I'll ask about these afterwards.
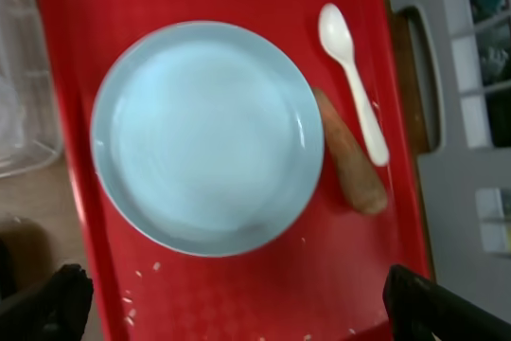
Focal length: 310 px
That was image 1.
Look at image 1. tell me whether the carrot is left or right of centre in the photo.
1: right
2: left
1
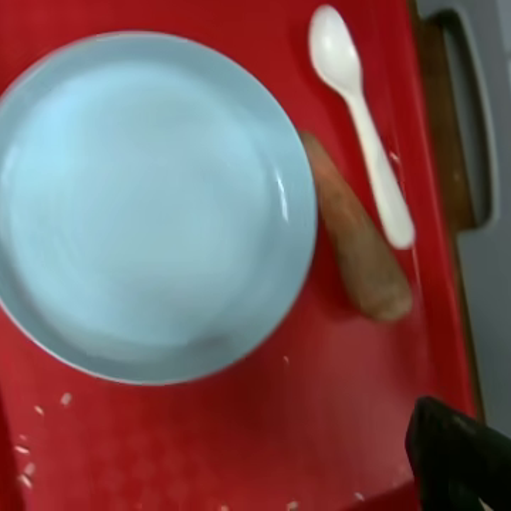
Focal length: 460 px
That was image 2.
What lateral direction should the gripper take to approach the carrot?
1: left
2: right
2
